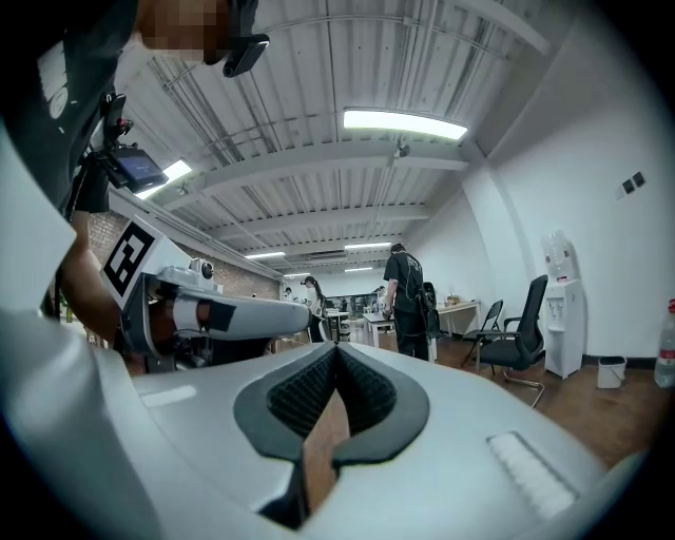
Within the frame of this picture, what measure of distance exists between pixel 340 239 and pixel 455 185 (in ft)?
10.216

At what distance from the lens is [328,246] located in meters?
4.507

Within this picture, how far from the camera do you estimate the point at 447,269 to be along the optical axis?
8.654 ft

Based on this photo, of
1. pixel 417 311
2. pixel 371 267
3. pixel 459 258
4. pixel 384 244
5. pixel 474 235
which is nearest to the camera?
pixel 417 311

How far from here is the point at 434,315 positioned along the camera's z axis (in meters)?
1.260

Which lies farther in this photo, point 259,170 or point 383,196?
point 383,196

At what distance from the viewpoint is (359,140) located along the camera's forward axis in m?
1.619

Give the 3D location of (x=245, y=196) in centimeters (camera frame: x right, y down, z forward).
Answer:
(-167.6, -131.9, 248.1)

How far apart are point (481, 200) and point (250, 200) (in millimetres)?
3618

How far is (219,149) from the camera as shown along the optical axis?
1.477 meters

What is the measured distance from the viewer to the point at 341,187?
8.245 feet

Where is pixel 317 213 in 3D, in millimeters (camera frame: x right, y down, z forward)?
(-424, -1156, 3139)

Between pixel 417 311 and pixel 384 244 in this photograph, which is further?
pixel 384 244

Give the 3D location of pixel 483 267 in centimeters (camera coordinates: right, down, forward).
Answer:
(201.8, -4.0, 178.3)

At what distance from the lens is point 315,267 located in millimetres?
4591

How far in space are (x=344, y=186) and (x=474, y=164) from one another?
1.938 m

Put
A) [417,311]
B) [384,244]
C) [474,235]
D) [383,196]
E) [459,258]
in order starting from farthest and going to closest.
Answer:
[384,244], [383,196], [459,258], [474,235], [417,311]

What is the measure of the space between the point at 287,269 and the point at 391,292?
380.8 cm

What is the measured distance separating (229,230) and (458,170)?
456.5 centimetres

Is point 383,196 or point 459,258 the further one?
point 383,196

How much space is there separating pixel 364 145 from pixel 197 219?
3693 mm

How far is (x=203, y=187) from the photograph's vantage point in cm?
170.3

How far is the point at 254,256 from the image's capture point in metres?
4.029
